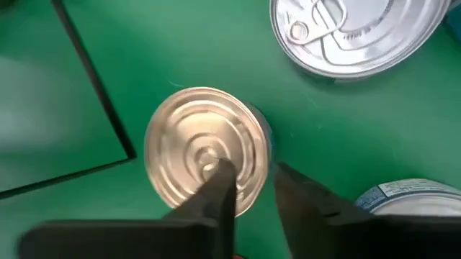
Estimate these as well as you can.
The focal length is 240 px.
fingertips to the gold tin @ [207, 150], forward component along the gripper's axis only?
0.8 inches
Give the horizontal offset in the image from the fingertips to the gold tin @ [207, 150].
Left 1.0 inches
